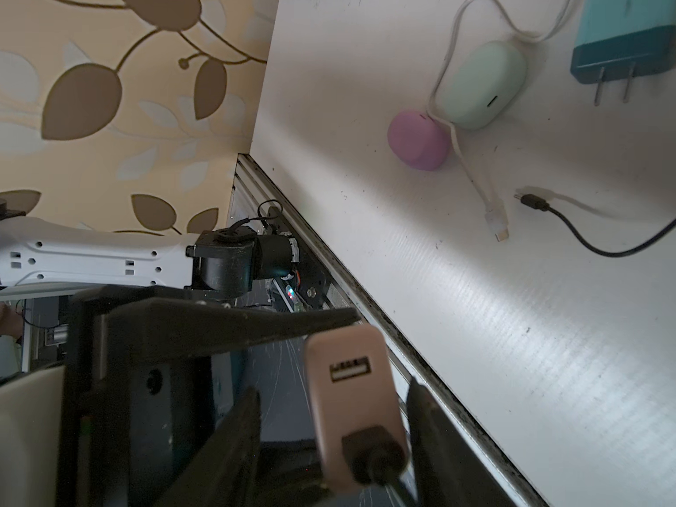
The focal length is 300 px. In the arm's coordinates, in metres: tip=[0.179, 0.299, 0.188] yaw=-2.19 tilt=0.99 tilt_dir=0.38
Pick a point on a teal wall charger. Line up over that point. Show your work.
Teal wall charger: pixel (633, 13)
Going straight down, the gripper lands at: (538, 316)
Gap right in the picture ≈ 0.051 m
Gap up in the picture ≈ 0.158 m
Picture right, in the arm's axes = (cos(yaw), sin(yaw)) = (cos(-2.19), sin(-2.19)) = (-0.580, -0.814)
Picture up, in the arm's axes = (-sin(yaw), cos(yaw)) = (0.814, -0.580)
Move = gap right × picture right + gap up × picture up = 0.051 × (-0.580, -0.814) + 0.158 × (0.814, -0.580) = (0.099, -0.133) m
Target = tip + move = (0.179, 0.299) + (0.099, -0.133) = (0.278, 0.166) m
Distance to move = √(0.099² + (-0.133)²) = 0.166 m
Already lined up (within 0.02 m)? 0.166 ≥ 0.02, so no
